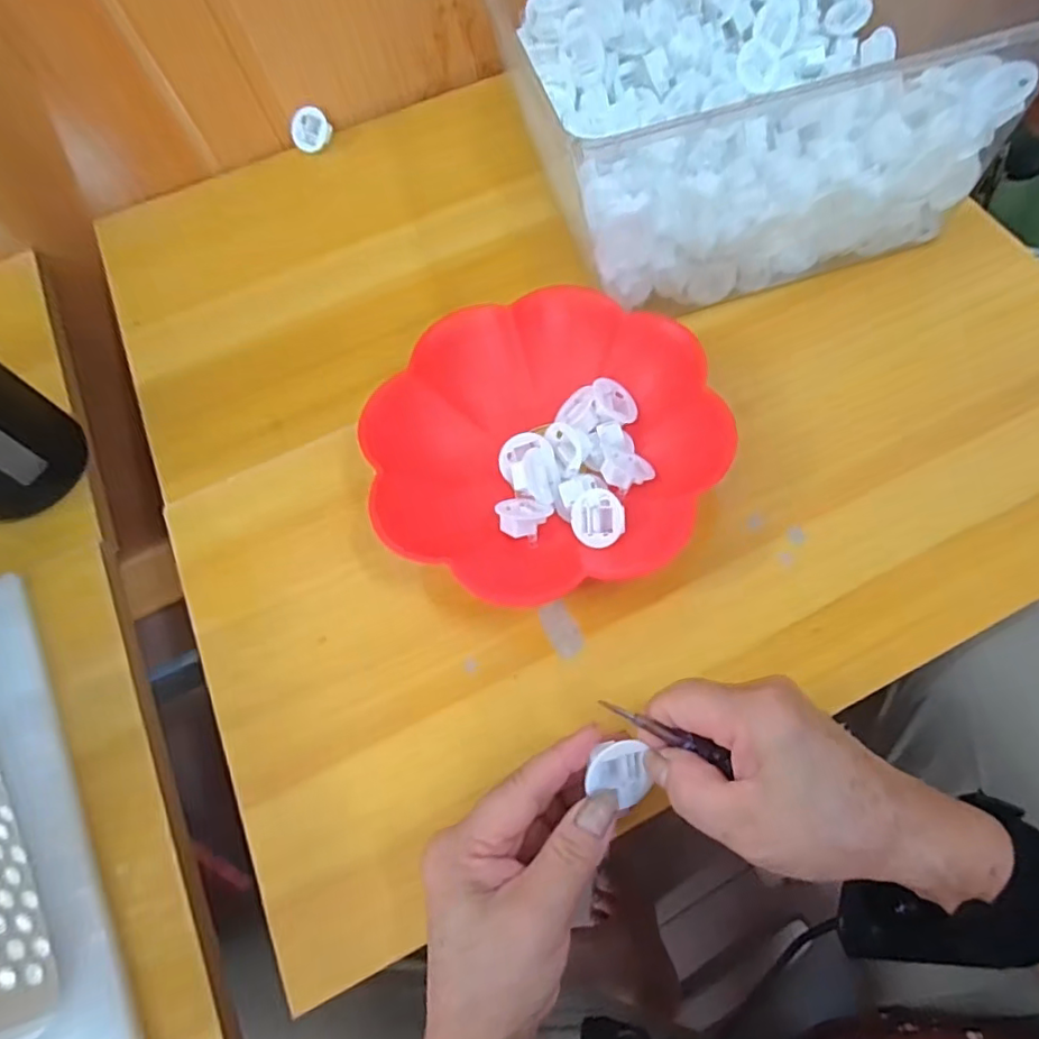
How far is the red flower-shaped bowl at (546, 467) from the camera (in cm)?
38.1
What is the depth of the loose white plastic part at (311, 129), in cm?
53.6
